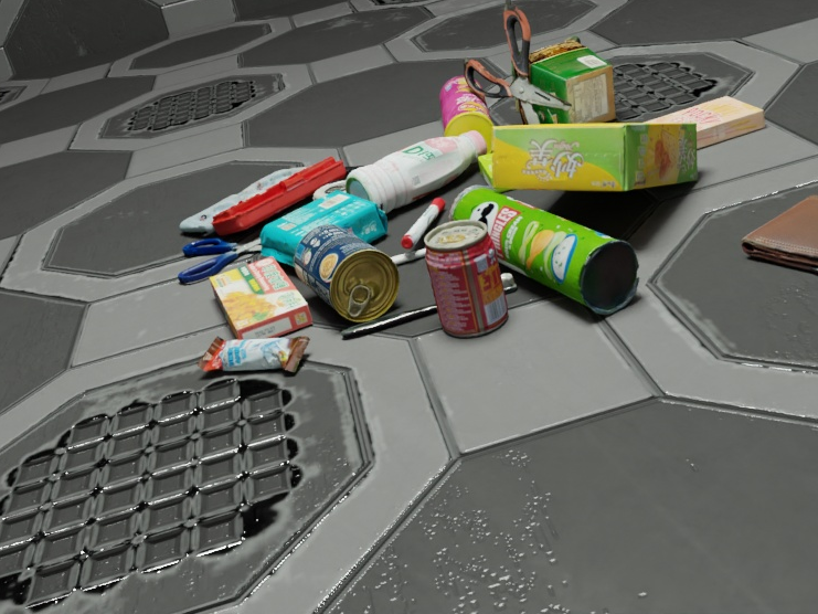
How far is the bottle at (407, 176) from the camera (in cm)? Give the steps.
Opposite edges: (350, 193), (483, 136)
Actual size across the line of sight ≈ 18.5 cm
Apparent size = √((483 − 350)² + (193 − 136)²) = 145 px
Focal length ≈ 1010 px
Depth = focal length × actual size ÷ apparent size = 1010 × 18.5 ÷ 145 = 128.9 cm
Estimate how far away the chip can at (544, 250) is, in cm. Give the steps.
Opposite edges: (456, 197), (636, 291)
Actual size across the line of sight ≈ 20.3 cm
Apparent size = √((636 − 456)² + (291 − 197)²) = 203 px
Depth = focal length × actual size ÷ apparent size = 1010 × 20.3 ÷ 203 = 101.0 cm
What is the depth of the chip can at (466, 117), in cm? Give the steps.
Opposite edges: (454, 76), (487, 151)
Actual size across the line of sight ≈ 11.7 cm
Apparent size = √((487 − 454)² + (151 − 76)²) = 82 px
Depth = focal length × actual size ÷ apparent size = 1010 × 11.7 ÷ 82 = 144.1 cm
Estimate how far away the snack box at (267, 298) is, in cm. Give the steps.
Opposite edges: (248, 261), (278, 337)
Actual size across the line of sight ≈ 8.7 cm
Apparent size = √((278 − 248)² + (337 − 261)²) = 82 px
Depth = focal length × actual size ÷ apparent size = 1010 × 8.7 ÷ 82 = 107.2 cm
